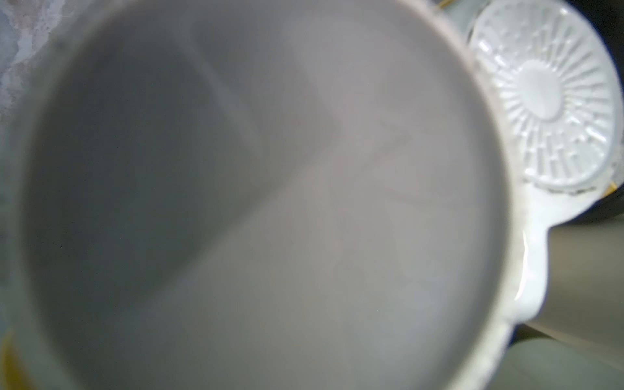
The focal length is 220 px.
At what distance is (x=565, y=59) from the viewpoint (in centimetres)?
8.2

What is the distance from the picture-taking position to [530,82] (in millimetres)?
78

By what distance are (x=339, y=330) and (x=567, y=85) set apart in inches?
4.59

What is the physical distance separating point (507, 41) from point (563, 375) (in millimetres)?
105

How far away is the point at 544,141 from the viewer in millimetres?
76

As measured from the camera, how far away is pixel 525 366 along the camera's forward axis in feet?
0.24

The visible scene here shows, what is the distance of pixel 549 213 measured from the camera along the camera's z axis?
75mm

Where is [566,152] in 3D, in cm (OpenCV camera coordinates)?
(9.1, -1.6, 7.7)

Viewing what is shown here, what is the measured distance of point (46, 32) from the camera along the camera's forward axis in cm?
13.5

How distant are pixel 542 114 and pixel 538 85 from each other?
0.034ft

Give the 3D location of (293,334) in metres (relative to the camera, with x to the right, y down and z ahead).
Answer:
(-0.003, 0.031, 0.055)

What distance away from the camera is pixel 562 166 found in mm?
76

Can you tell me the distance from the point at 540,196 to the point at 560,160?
0.053 ft

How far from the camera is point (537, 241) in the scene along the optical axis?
7.9 centimetres

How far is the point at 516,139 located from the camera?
0.07 meters

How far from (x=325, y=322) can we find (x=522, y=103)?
95mm

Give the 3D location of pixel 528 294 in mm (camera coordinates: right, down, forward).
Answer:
(81, 32, 80)
